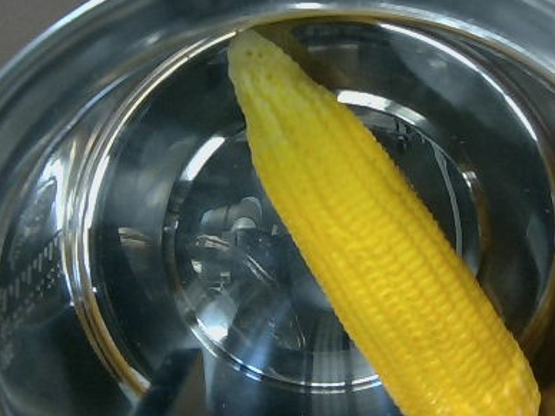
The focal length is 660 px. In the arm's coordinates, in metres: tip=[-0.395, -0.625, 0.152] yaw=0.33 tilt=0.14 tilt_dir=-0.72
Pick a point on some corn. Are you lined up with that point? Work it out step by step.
Corn: pixel (411, 306)
Going straight down, the gripper lands at: (374, 256)
Gap right in the image ≈ 0.012 m
Gap up in the image ≈ -0.019 m
Image right, in the arm's axes = (cos(yaw), sin(yaw)) = (cos(0.33), sin(0.33)) = (0.946, 0.324)
Image up, in the arm's axes = (-sin(yaw), cos(yaw)) = (-0.324, 0.946)
Move = gap right × image right + gap up × image up = 0.012 × (0.946, 0.324) + (-0.019) × (-0.324, 0.946) = (0.018, -0.014) m
Goal = tip + move = (-0.395, -0.625) + (0.018, -0.014) = (-0.377, -0.639) m
Distance to move = √(0.018² + (-0.014)²) = 0.023 m
Lined up (within 0.02 m)? 0.023 ≥ 0.02, so no
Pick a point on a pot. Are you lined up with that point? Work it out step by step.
Pot: pixel (96, 232)
Going straight down, the gripper lands at: (374, 256)
Gap right in the image ≈ -0.103 m
Gap up in the image ≈ -0.005 m (as if seen from straight overhead; perspective puts the point's pixel above the landing spot)
Image right, in the arm's axes = (cos(yaw), sin(yaw)) = (cos(0.33), sin(0.33)) = (0.946, 0.324)
Image up, in the arm's axes = (-sin(yaw), cos(yaw)) = (-0.324, 0.946)
Move = gap right × image right + gap up × image up = -0.103 × (0.946, 0.324) + (-0.005) × (-0.324, 0.946) = (-0.096, -0.038) m
Goal = tip + move = (-0.395, -0.625) + (-0.096, -0.038) = (-0.491, -0.663) m
Distance to move = √((-0.096)² + (-0.038)²) = 0.103 m
Lined up (within 0.02 m)? 0.103 ≥ 0.02, so no
